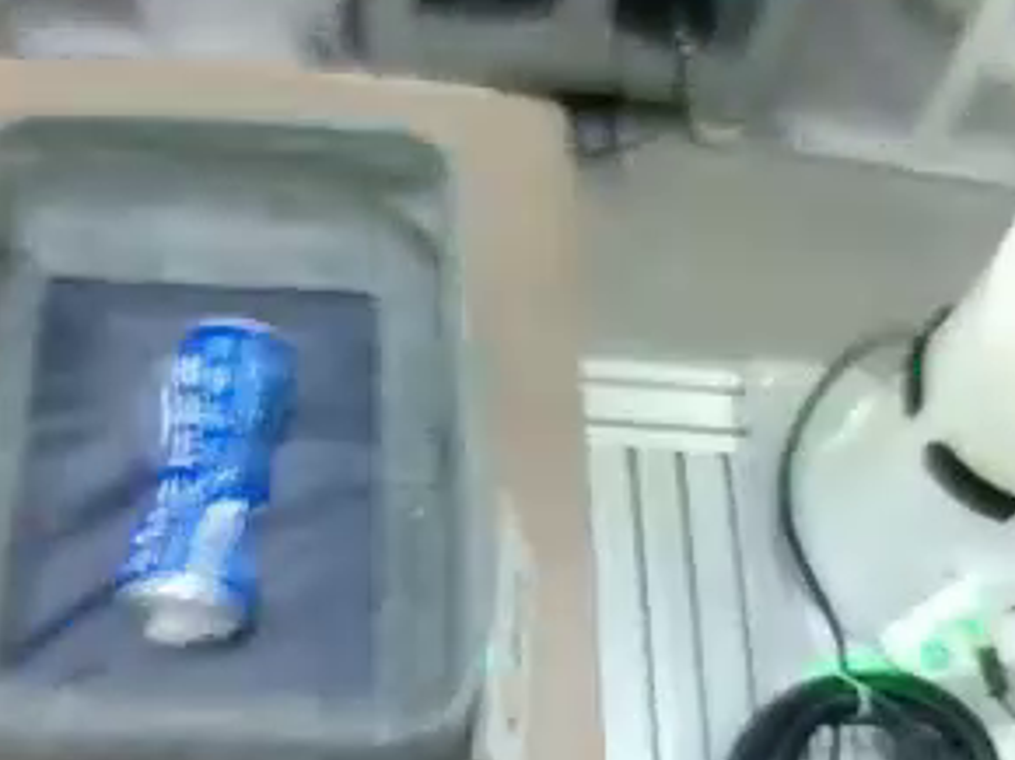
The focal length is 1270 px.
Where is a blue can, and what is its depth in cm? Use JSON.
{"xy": [229, 387], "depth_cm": 52.3}
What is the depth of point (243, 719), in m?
0.43
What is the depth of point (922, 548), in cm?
63.9
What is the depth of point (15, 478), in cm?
53.1
